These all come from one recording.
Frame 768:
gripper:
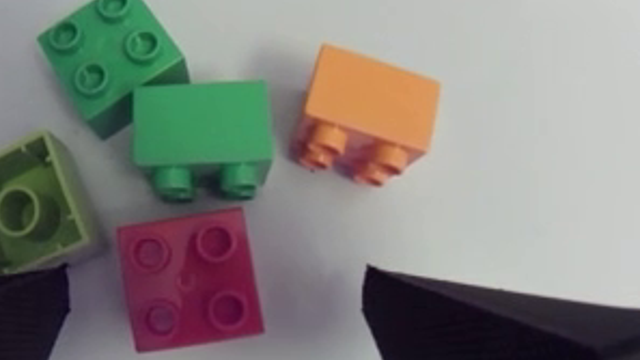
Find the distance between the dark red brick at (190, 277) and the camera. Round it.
~11 cm
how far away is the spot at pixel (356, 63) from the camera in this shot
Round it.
~12 cm
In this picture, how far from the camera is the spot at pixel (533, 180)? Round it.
~15 cm
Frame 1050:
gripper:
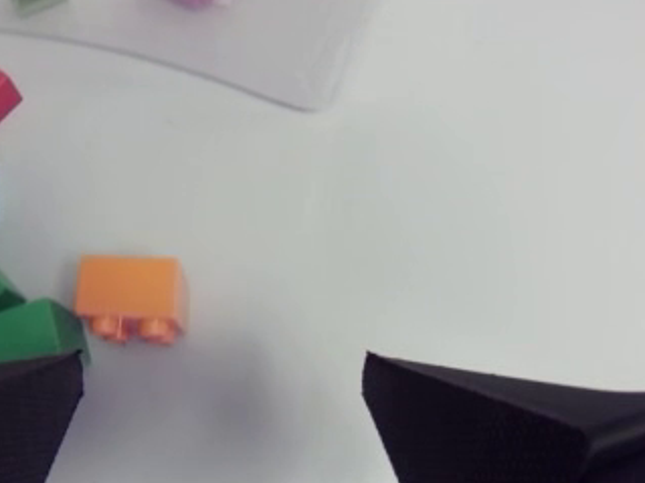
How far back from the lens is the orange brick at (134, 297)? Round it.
~13 cm
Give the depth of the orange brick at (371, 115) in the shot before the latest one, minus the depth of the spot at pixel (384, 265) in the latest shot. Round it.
-6 cm
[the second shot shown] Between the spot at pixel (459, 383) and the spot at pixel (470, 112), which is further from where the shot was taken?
the spot at pixel (470, 112)
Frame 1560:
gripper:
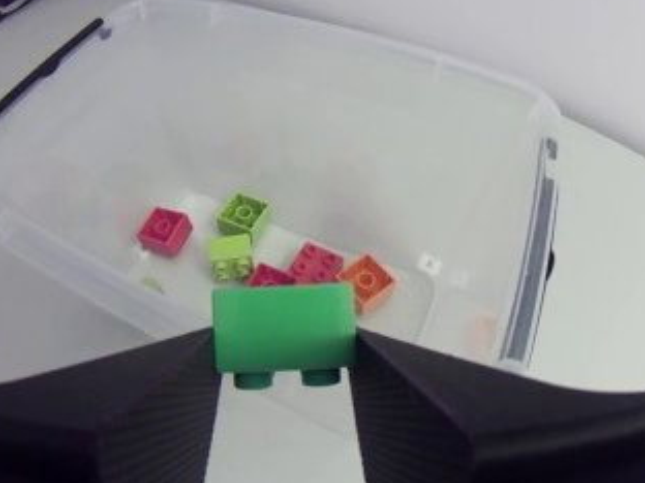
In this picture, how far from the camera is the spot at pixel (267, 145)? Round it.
~32 cm
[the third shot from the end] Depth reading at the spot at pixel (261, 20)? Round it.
~15 cm
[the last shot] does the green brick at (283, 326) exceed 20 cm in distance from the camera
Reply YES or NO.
NO
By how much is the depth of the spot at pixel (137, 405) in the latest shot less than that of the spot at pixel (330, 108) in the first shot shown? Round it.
6 cm
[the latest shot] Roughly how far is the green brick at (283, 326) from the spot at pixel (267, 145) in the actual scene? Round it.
~24 cm
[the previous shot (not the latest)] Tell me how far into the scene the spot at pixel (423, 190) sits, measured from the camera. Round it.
~19 cm
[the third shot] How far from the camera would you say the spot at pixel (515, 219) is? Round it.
~22 cm
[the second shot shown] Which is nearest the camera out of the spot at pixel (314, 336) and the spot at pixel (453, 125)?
the spot at pixel (314, 336)
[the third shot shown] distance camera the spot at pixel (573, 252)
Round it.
~37 cm
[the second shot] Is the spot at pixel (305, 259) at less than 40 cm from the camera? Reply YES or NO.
YES
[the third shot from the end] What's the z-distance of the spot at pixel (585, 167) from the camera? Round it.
~16 cm
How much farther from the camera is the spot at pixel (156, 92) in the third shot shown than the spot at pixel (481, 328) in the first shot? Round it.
25 cm
